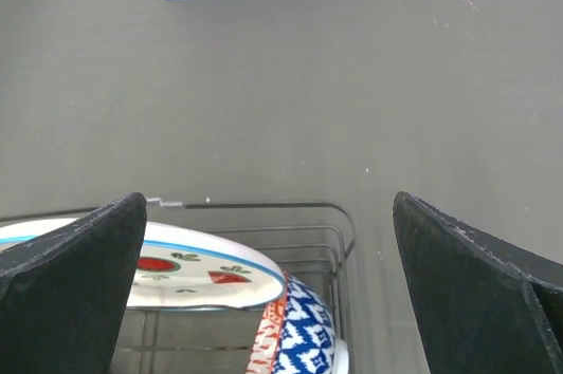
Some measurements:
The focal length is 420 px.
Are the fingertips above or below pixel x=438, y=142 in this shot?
Below.
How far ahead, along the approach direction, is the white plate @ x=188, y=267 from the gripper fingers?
About 43 mm.
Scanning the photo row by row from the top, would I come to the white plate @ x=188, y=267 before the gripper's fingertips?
No.
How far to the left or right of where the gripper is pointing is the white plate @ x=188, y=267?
Left by 61 mm.
